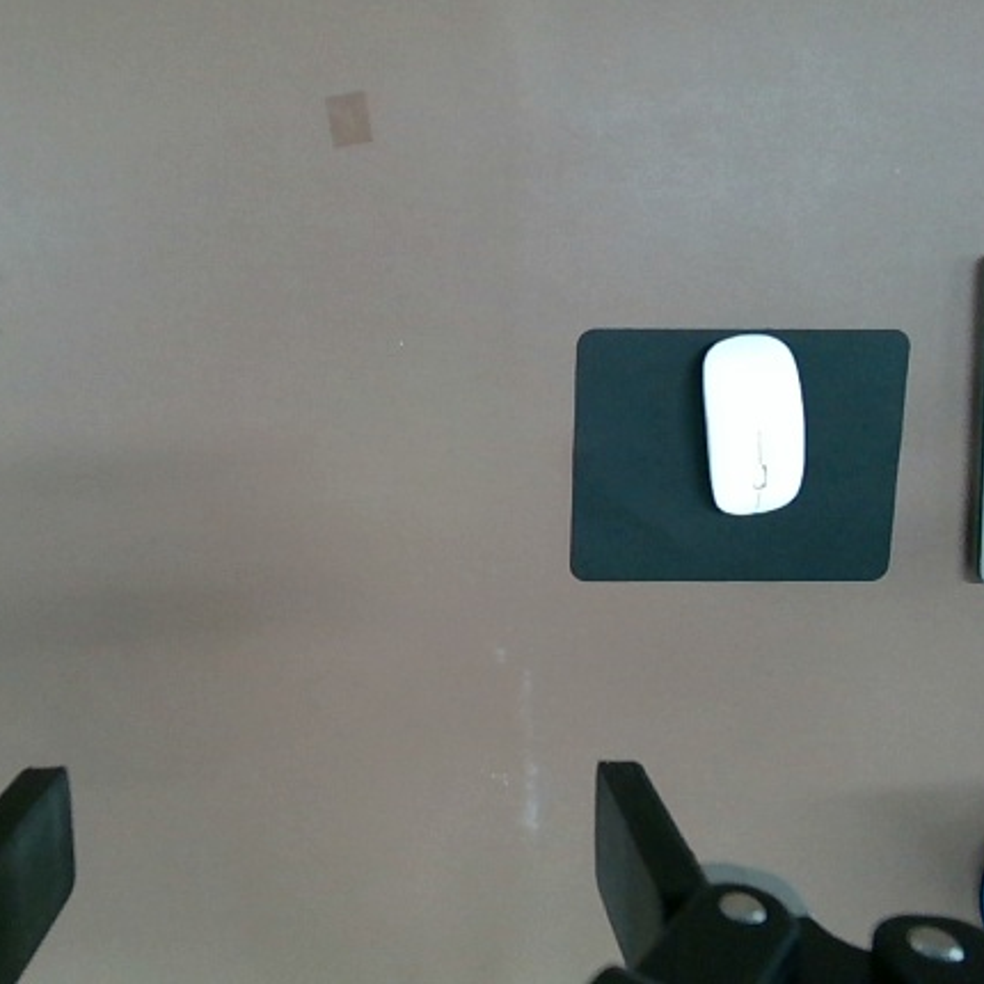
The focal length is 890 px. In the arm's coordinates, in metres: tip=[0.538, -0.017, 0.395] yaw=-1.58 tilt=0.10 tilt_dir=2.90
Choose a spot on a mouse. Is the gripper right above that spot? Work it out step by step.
Mouse: at (749, 371)
Where the gripper would land: (392, 425)
Offset right in the picture ~ 0.218 m
Offset up in the picture ~ 0.031 m
Picture right, in the arm's axes = (cos(yaw), sin(yaw)) = (cos(-1.58), sin(-1.58)) = (-0.009, -1.000)
Picture up, in the arm's axes = (-sin(yaw), cos(yaw)) = (1.000, -0.009)
Move = offset right * picture right + offset up * picture up = 0.218 * (-0.009, -1.000) + 0.031 * (1.000, -0.009) = (0.029, -0.218) m
Goal = tip + move = (0.538, -0.017) + (0.029, -0.218) = (0.567, -0.235) m
Length of the move = sqrt(0.029**2 + (-0.218)**2) = 0.220 m
Lined up (within 0.02 m)? 0.220 >= 0.02, so no
